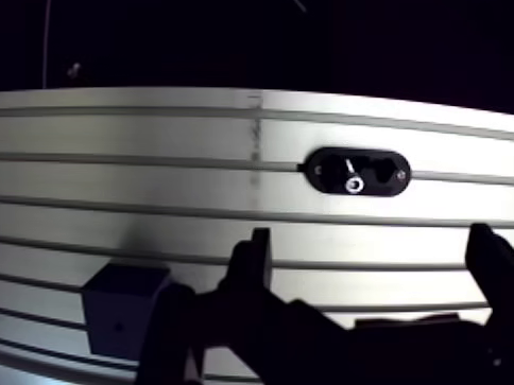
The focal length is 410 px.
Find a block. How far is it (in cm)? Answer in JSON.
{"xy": [122, 311], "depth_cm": 34.0}
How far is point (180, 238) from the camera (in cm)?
40.2
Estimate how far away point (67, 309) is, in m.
0.410
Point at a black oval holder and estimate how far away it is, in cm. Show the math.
Position in the image: (359, 174)
Endpoints: (298, 168), (411, 174)
Span in the image = √((411 - 298)² + (174 - 168)²) = 113 px
Real span ≈ 11.1 cm
Distance = focal length × real span / span in the image = 410 × 11.1 / 113 = 40.3 cm
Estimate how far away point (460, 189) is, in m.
0.409
